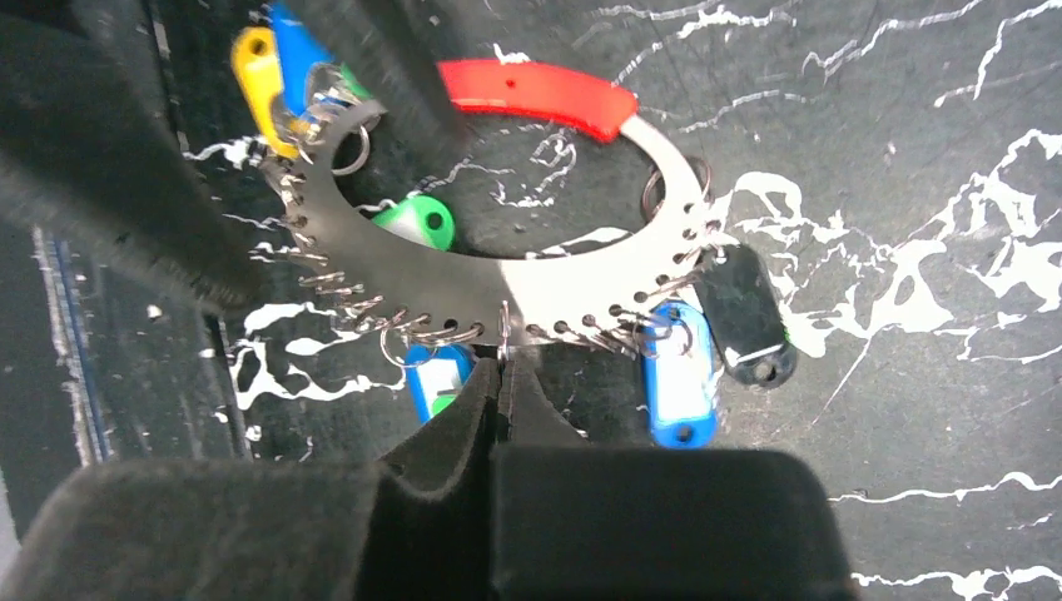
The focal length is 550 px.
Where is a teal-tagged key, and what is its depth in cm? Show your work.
Pixel: (418, 219)
Edges: (394, 206), (454, 234)
Apparent span = √((454 − 394)² + (234 − 206)²) = 66 px
True span ≈ 2.3 cm
Depth = focal length × true span ÷ apparent span = 550 × 2.3 ÷ 66 = 19.2 cm
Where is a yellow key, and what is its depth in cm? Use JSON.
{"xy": [256, 63], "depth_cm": 19.6}
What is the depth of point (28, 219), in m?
0.085
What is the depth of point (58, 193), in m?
0.086
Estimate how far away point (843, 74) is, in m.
0.162
